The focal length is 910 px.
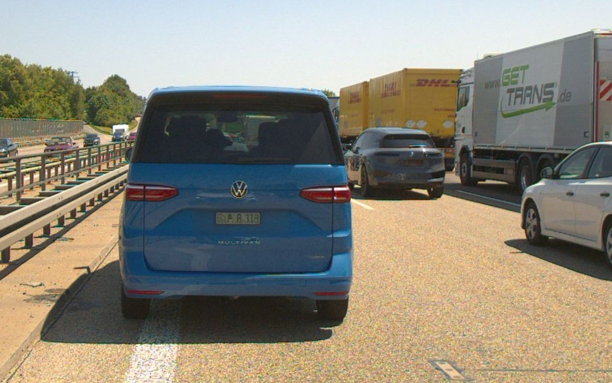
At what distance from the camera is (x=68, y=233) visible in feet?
43.1

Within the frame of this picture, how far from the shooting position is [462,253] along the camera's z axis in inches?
486

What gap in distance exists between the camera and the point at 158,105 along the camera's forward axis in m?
6.88

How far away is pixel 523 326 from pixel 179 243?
291 cm

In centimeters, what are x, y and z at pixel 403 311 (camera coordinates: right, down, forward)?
(86, 101, 830)

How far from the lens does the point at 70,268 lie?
9696 mm

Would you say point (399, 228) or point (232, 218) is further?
point (399, 228)

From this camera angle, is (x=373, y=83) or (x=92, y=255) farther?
(x=373, y=83)

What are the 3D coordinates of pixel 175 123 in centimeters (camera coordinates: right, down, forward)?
(-115, -57, 803)

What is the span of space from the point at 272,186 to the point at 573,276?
4.96 m

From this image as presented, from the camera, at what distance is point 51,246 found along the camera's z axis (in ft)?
37.6

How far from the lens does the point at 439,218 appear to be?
17.6 metres

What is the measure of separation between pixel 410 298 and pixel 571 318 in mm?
1458

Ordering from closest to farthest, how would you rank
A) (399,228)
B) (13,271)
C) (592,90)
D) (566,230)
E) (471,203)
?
(13,271)
(566,230)
(399,228)
(592,90)
(471,203)

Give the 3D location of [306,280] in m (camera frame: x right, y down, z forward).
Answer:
(0.00, 0.63, 6.87)

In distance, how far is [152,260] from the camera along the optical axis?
686cm

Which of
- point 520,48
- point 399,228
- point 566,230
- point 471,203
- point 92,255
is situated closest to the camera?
point 92,255

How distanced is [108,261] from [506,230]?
7.16 metres

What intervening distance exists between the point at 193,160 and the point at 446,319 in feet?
8.49

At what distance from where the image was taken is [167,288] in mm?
6764

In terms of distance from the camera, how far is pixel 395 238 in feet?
46.1

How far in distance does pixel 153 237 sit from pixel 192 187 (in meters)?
0.47

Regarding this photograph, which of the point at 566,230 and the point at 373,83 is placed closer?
the point at 566,230
